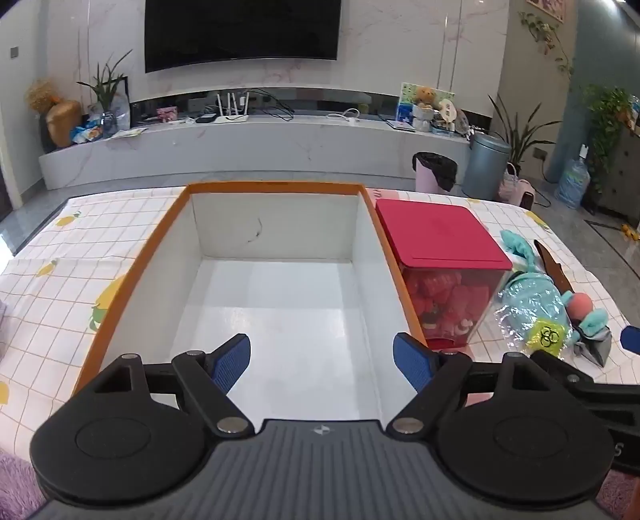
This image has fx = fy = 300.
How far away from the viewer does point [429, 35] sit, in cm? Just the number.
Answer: 138.4
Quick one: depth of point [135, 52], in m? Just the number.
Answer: 1.291
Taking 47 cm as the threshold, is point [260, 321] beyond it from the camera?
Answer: No.
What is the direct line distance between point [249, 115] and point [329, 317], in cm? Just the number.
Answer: 169.6
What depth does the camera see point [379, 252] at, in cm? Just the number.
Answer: 25.8
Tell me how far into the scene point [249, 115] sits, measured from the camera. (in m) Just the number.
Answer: 1.631
